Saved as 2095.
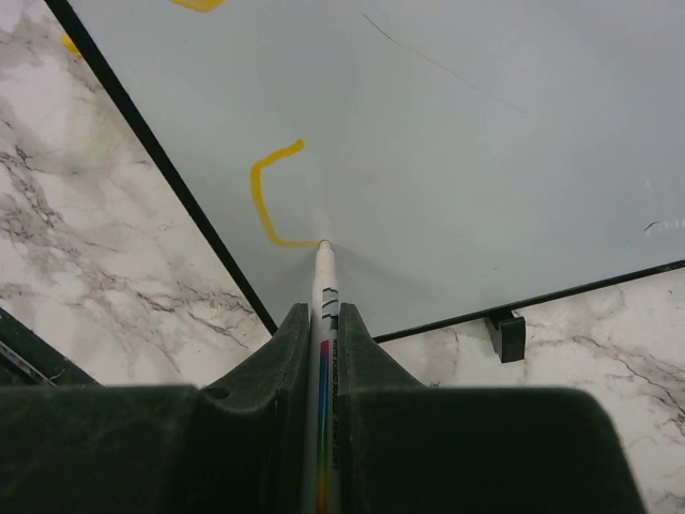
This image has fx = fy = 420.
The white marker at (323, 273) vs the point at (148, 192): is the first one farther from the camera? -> no
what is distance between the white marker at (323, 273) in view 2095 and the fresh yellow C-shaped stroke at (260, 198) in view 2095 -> Approximately 4.0 cm.
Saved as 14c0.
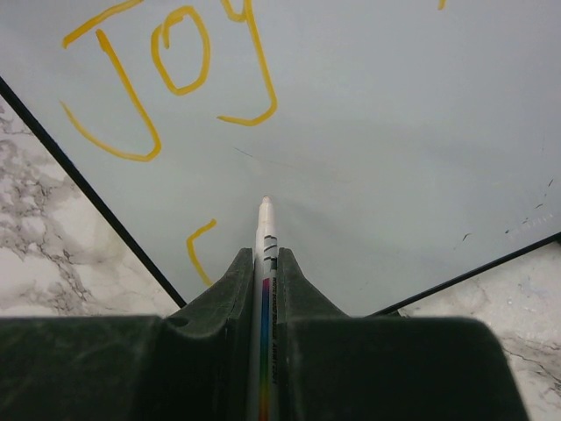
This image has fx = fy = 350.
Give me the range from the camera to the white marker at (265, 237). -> It's about 15.6 cm away.
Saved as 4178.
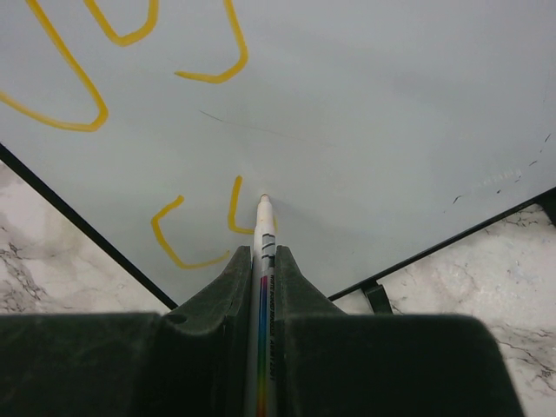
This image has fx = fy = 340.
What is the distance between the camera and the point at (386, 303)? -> Its depth is about 25.8 cm.
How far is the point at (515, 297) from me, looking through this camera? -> Approximately 24.8 cm.
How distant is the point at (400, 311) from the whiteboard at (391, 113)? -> Around 15.5 cm.
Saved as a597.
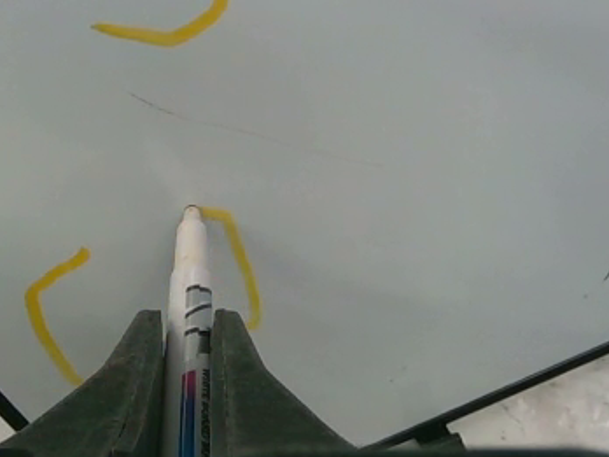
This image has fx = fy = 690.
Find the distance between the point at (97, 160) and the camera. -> Somewhere near 17.3 cm.
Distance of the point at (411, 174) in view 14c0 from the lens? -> About 21.0 cm.
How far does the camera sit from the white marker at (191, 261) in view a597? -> Around 15.9 cm.
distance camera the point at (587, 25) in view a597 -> Approximately 19.5 cm.
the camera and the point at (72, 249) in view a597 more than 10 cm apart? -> yes
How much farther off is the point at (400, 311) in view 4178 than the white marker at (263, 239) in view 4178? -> Approximately 10.7 cm.
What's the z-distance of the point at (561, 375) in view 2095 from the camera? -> It's 24.7 cm away.
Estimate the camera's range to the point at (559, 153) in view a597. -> 21.7 cm from the camera.
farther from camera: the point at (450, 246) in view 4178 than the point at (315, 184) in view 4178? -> yes
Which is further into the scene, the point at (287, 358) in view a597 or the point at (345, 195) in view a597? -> Farther: the point at (287, 358) in view a597
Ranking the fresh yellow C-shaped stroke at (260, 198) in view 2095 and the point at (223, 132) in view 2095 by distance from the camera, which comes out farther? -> Farther: the fresh yellow C-shaped stroke at (260, 198) in view 2095
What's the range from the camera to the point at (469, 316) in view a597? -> Maybe 24.9 cm.
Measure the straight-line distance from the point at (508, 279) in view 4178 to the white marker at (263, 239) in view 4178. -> Estimated: 20.6 cm.
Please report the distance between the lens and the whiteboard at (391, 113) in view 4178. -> It's roughly 18.3 cm from the lens.
